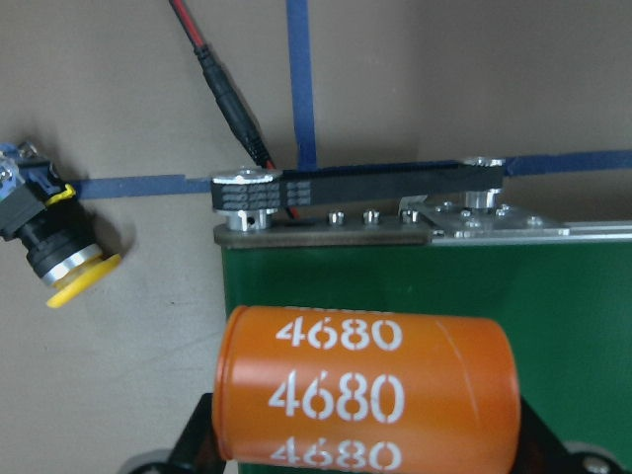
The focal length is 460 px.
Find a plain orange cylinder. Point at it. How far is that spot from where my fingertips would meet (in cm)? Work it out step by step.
Where the fingertips would meet: pixel (354, 403), depth ≈ 16.0 cm
Plain orange cylinder: pixel (323, 389), depth ≈ 12.3 cm
Ahead = object depth − fingertip depth = 12.3 − 16.0 = -3.7 cm
Right of the fingertips ≈ -1.1 cm
Down from the fingertips ≈ -1.7 cm
Total distance = √(ahead² + right² + down²) = √((-3.7)² + (-1.1)² + (-1.7)²) = 4.2 cm
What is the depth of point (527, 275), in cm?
17.7
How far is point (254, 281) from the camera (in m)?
0.172
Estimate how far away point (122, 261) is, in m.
0.244
